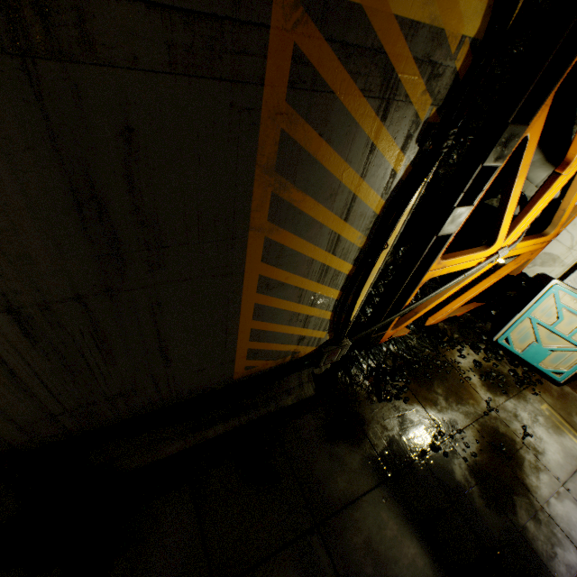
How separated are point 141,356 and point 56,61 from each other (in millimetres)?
2634

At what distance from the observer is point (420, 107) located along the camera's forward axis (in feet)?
8.38

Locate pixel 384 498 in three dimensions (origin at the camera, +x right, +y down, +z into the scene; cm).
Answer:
(155, 337, 464)

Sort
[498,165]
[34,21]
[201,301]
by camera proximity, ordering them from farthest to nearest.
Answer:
[498,165]
[201,301]
[34,21]

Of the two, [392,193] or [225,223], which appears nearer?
[225,223]

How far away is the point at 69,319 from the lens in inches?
96.7

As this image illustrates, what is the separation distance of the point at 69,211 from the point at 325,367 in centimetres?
505

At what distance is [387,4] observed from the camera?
1874 mm

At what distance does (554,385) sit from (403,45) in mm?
8512

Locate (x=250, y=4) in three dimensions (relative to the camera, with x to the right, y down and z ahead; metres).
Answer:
(-0.21, -1.55, 1.57)

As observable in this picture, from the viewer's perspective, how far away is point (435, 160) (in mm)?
2988

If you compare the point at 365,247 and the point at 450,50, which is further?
the point at 365,247

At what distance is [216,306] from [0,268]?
5.67 feet

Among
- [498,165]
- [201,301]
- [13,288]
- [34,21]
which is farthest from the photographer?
[498,165]

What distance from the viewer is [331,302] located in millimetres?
4262

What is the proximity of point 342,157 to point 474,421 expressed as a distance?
6.14 metres

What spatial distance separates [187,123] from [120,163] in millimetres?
496

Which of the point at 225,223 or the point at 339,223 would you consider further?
the point at 339,223

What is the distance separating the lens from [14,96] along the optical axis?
142cm

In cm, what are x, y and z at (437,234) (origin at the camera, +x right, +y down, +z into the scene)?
(217, -78, 420)

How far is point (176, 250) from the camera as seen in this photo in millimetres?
2449

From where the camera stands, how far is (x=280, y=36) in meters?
1.74

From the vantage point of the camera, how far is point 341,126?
2.33 metres
